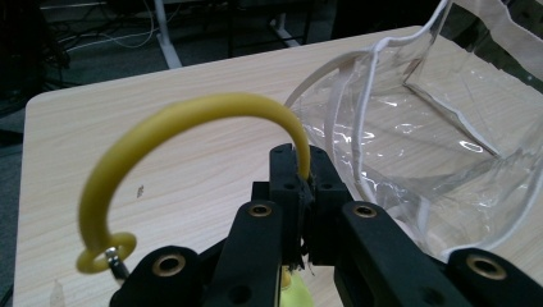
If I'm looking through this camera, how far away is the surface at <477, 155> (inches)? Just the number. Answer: 15.2
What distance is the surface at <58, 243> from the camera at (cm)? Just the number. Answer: 25.8
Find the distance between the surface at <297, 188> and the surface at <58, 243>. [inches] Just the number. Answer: 11.1
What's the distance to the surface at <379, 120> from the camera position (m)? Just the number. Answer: 0.416
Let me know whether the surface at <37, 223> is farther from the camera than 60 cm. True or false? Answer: false
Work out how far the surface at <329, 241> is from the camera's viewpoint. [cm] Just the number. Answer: 8.4
